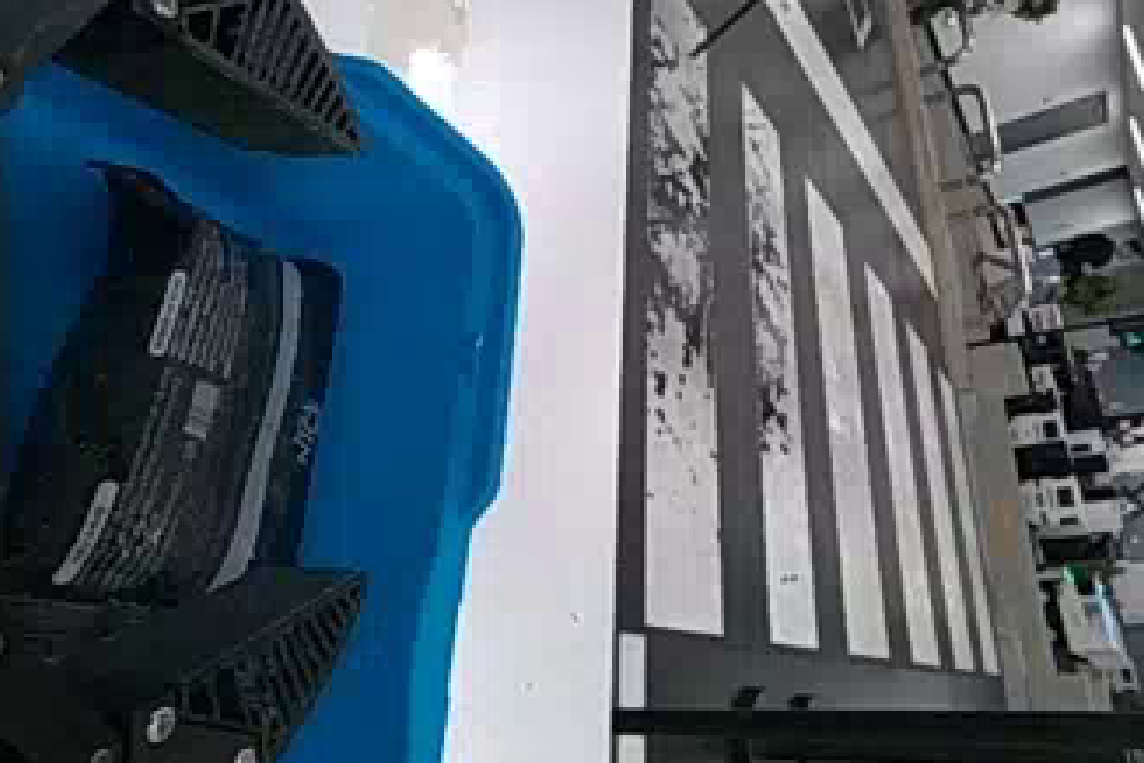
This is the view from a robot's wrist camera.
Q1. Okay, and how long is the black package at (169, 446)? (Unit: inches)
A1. I'd say 3.9 in.

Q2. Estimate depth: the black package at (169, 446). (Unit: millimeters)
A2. Depth: 188 mm.

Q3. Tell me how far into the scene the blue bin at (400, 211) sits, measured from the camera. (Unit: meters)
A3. Somewhere near 0.266 m.

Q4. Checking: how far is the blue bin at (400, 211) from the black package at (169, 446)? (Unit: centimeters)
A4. 11.2 cm or so.

